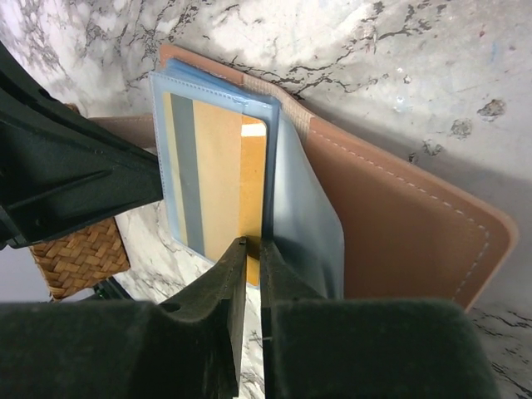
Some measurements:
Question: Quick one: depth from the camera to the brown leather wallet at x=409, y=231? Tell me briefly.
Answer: I'd estimate 9.5 cm.

